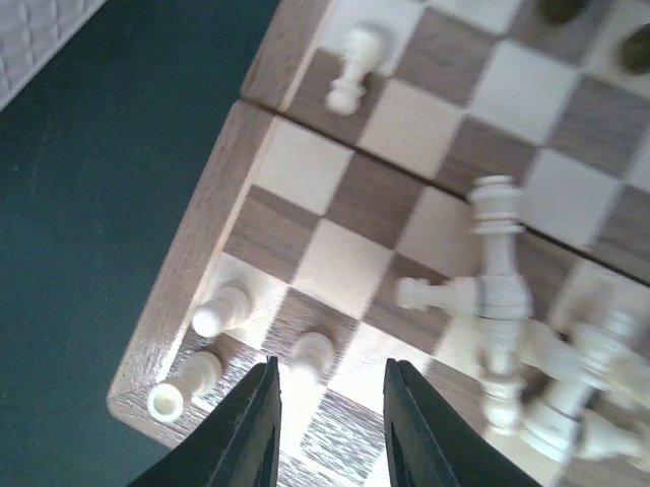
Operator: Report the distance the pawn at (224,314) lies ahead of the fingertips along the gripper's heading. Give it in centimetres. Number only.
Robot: 4.2
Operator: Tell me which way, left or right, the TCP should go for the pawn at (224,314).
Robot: left
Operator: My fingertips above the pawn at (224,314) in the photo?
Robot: no
